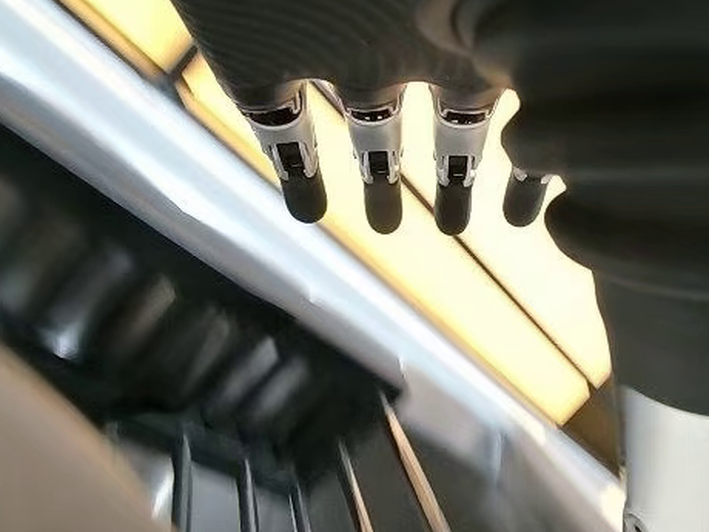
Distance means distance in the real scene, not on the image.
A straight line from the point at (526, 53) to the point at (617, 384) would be 4 centimetres long.
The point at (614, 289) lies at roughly 6 centimetres from the camera.
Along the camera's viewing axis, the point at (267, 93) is 11 centimetres out.
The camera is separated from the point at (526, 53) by 5 centimetres.
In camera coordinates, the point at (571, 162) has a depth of 5 centimetres.
